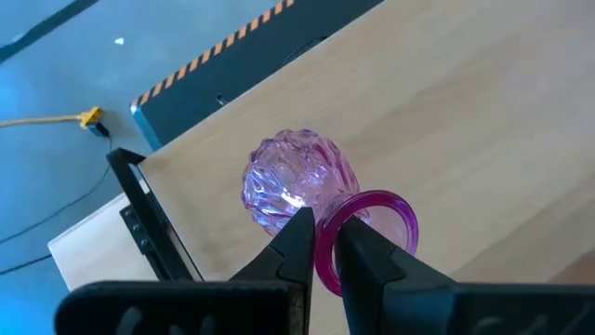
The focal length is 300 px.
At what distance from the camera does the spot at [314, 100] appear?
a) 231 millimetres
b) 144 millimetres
a
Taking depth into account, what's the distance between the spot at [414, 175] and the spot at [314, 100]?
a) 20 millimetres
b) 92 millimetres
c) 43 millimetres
b
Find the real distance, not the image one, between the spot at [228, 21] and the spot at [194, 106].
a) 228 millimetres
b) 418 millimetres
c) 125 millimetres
b
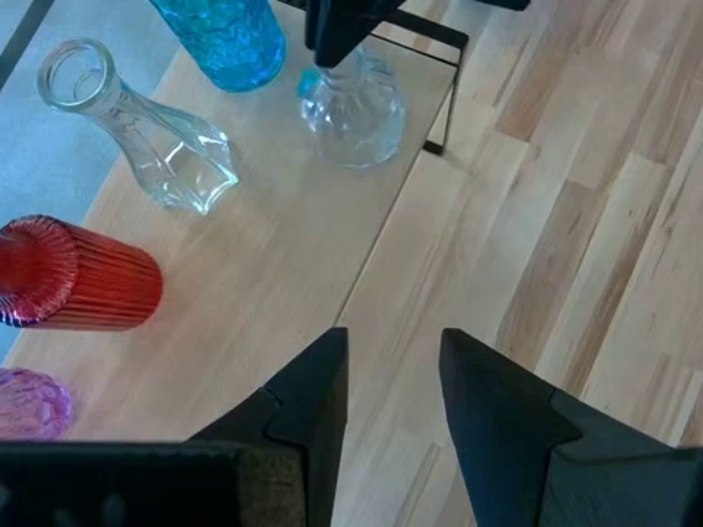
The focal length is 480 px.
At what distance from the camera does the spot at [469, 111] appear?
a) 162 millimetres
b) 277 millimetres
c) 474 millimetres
c
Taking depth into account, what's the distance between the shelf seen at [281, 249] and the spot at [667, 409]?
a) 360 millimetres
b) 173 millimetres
a
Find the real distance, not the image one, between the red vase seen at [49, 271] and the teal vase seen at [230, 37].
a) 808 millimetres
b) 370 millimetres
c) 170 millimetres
c
